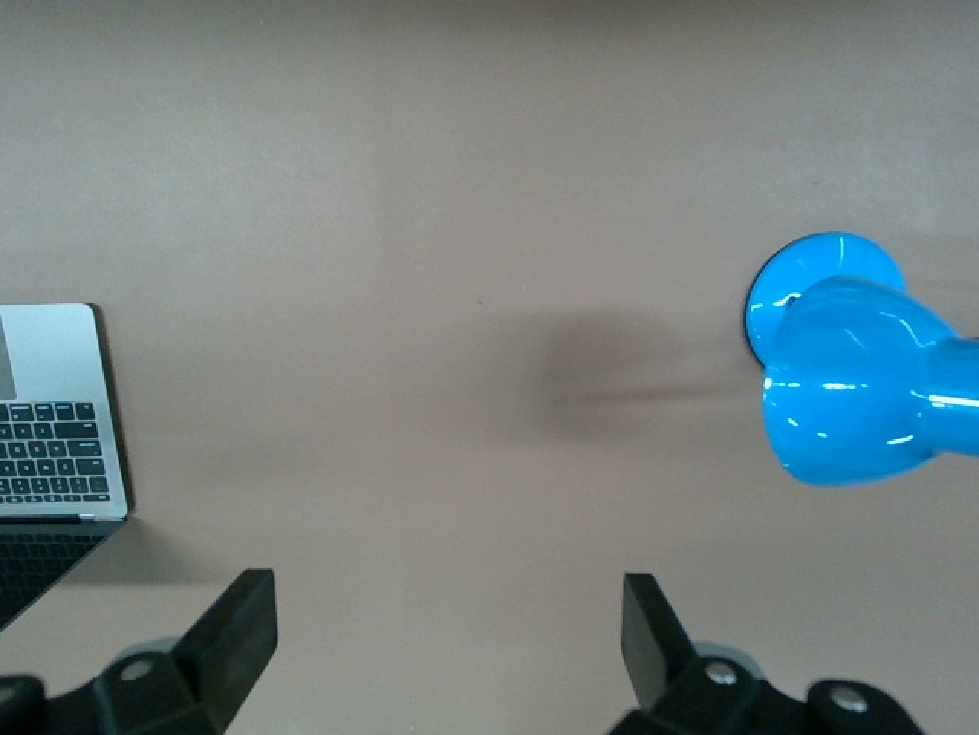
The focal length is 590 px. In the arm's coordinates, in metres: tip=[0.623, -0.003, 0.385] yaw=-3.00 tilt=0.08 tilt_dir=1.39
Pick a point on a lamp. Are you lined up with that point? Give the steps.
Lamp: pixel (851, 375)
Going straight down, the gripper lands at: (487, 354)
Error right in the image ≈ 0.190 m
Error up in the image ≈ 0.027 m (as if seen from straight overhead; perspective puts the point's pixel below the landing spot)
Image right, in the arm's axes = (cos(yaw), sin(yaw)) = (cos(-3.00), sin(-3.00)) = (-0.990, -0.141)
Image up, in the arm's axes = (-sin(yaw), cos(yaw)) = (0.141, -0.990)
Move = error right × image right + error up × image up = 0.190 × (-0.990, -0.141) + 0.027 × (0.141, -0.990) = (-0.184, -0.054) m
Goal = tip + move = (0.623, -0.003) + (-0.184, -0.054) = (0.439, -0.057) m
Distance to move = √((-0.184)² + (-0.054)²) = 0.192 m
Lined up (within 0.02 m)? 0.192 ≥ 0.02, so no
